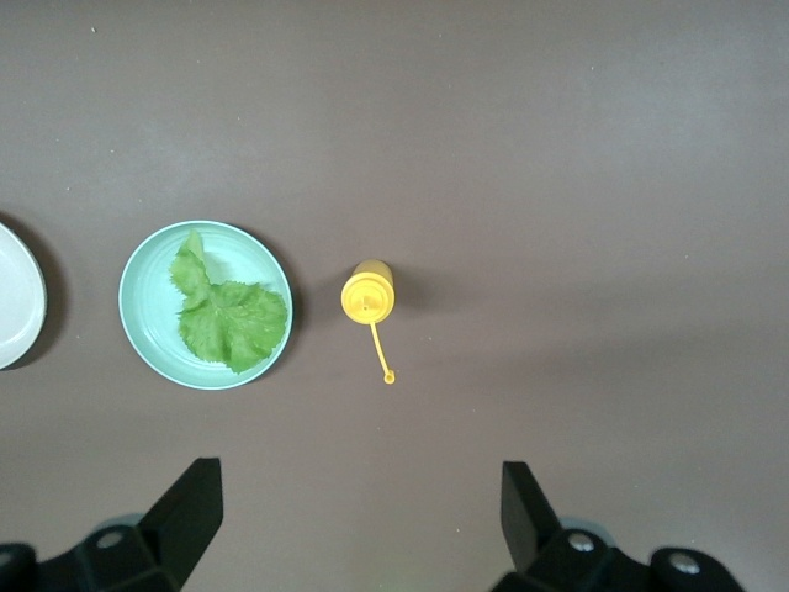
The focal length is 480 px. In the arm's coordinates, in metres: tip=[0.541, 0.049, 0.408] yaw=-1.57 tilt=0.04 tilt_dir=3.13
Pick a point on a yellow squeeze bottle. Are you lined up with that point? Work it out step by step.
Yellow squeeze bottle: at (367, 292)
Going straight down, the gripper lands at: (382, 318)
Gap right in the picture ≈ -0.013 m
Gap up in the picture ≈ 0.024 m
Picture right, in the arm's axes = (cos(yaw), sin(yaw)) = (cos(-1.57), sin(-1.57)) = (0.001, -1.000)
Picture up, in the arm's axes = (-sin(yaw), cos(yaw)) = (1.000, 0.001)
Move = gap right × picture right + gap up × picture up = -0.013 × (0.001, -1.000) + 0.024 × (1.000, 0.001) = (0.024, 0.013) m
Target = tip + move = (0.541, 0.049) + (0.024, 0.013) = (0.565, 0.062) m
Length of the move = √(0.024² + 0.013²) = 0.027 m
Lined up (within 0.02 m)? 0.027 ≥ 0.02, so no
